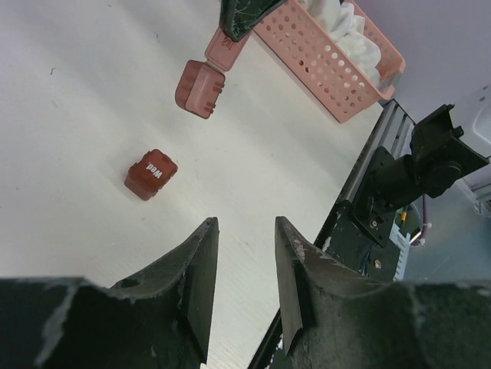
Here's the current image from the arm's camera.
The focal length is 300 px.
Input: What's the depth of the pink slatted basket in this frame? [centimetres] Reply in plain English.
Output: The pink slatted basket is at a depth of 45.1 cm.
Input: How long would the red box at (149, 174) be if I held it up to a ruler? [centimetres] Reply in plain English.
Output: The maximum extent of the red box at (149, 174) is roughly 4.2 cm.
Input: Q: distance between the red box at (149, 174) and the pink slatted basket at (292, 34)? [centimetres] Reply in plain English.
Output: Taking depth into account, the red box at (149, 174) and the pink slatted basket at (292, 34) are 33.3 cm apart.
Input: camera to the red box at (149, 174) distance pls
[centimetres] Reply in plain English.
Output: The red box at (149, 174) lies at roughly 24.9 cm from the camera.
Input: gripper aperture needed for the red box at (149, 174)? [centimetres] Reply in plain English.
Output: A grasp on the red box at (149, 174) requires a jaw opening of about 2.8 cm.
